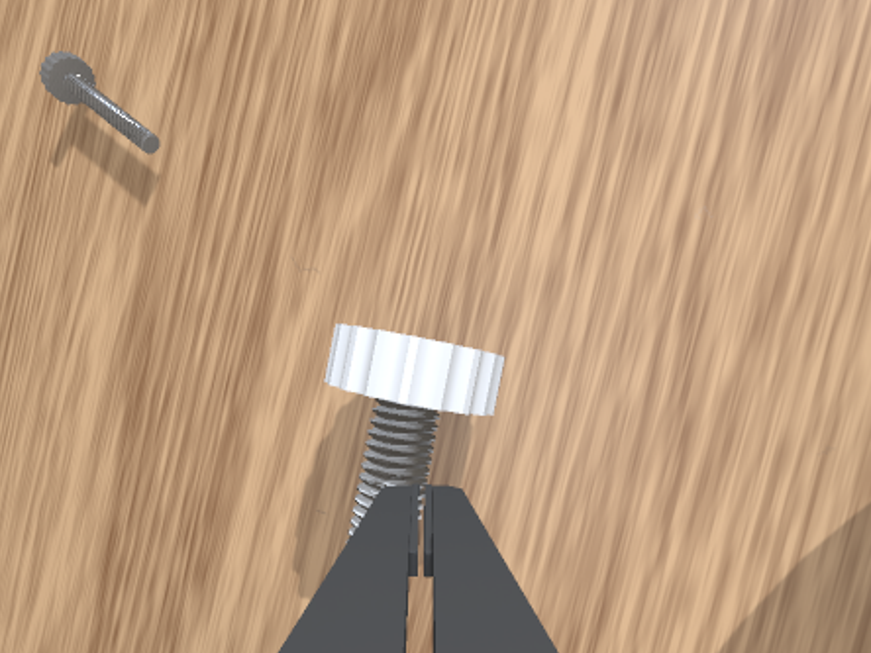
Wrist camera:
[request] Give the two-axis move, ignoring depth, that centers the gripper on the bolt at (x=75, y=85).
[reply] Left 10.6 centimeters; up 8.2 centimeters.
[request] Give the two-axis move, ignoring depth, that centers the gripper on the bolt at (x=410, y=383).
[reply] Left 0.2 centimeters; up 2.0 centimeters.
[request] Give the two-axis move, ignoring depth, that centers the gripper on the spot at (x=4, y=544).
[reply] Left 13.9 centimeters; down 5.8 centimeters.
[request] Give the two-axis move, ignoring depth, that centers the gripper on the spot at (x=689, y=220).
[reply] Right 6.2 centimeters; up 4.7 centimeters.
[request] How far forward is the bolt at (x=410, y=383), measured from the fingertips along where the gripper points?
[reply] 0.7 centimeters.
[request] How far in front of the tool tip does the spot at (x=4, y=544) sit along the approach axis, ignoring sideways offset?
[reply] 5.4 centimeters.
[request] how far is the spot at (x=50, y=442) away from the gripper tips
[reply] 13.9 centimeters.
